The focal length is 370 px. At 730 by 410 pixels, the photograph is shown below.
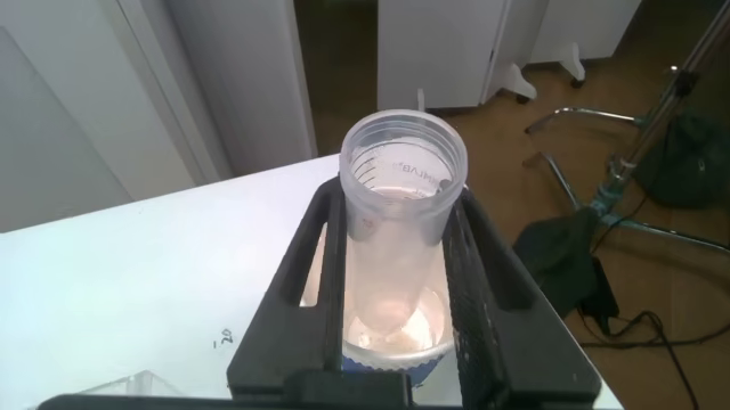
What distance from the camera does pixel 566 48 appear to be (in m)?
1.529

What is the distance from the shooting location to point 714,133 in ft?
3.272

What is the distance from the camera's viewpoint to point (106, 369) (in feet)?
0.668

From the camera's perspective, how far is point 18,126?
89.6 centimetres

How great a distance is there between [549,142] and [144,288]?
1.360 metres

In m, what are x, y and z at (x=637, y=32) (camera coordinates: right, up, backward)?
(1.300, 0.837, -1.733)

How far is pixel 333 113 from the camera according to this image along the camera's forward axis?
1443 mm

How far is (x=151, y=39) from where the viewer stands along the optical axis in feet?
2.035

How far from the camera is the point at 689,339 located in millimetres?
876

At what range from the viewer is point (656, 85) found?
1.484 meters

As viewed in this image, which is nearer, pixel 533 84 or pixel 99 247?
pixel 99 247

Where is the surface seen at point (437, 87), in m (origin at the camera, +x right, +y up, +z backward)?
(0.268, 0.436, -1.319)

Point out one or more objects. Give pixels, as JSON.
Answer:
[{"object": "emptied test tube", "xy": [398, 216]}]

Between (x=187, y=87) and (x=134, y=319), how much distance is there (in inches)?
26.68

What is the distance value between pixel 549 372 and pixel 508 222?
3.641 feet

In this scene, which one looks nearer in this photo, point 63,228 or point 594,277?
point 63,228

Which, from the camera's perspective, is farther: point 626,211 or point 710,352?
point 626,211
